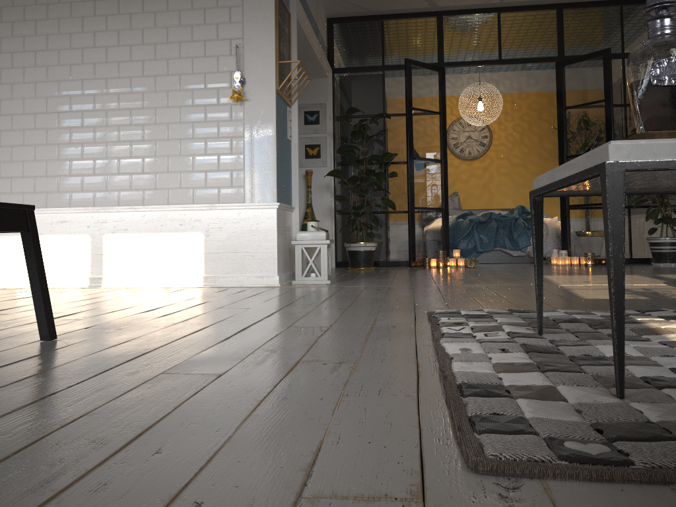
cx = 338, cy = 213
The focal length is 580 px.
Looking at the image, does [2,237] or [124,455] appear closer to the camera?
[124,455]

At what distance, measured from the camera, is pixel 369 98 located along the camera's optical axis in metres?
6.95

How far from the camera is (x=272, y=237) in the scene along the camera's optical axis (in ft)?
13.7

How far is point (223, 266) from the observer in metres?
4.21

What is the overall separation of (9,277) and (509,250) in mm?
5254

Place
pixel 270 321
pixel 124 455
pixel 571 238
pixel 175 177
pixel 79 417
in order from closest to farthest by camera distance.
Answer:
1. pixel 124 455
2. pixel 79 417
3. pixel 270 321
4. pixel 175 177
5. pixel 571 238

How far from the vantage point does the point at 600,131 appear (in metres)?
6.28

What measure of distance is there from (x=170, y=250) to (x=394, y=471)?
368cm

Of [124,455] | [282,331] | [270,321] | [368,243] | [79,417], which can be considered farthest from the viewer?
[368,243]

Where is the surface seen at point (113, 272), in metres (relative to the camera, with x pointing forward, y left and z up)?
(4.31, 1.65, -0.43)

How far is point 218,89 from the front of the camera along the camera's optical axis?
4249 millimetres

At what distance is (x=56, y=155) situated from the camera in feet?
14.4

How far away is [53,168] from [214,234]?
1.34 metres

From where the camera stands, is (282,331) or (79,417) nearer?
(79,417)

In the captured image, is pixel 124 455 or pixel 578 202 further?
pixel 578 202

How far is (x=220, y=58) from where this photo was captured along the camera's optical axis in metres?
4.25

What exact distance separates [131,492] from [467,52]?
670 cm

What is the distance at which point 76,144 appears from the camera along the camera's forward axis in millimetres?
4362

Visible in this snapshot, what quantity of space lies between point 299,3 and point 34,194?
8.55 ft

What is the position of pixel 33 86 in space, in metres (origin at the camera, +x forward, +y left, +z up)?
(4.42, 2.30, 0.96)

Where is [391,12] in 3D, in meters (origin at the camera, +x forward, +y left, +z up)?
(6.89, -0.64, 2.38)

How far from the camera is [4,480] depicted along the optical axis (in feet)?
2.65

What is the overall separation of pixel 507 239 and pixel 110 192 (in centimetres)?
464
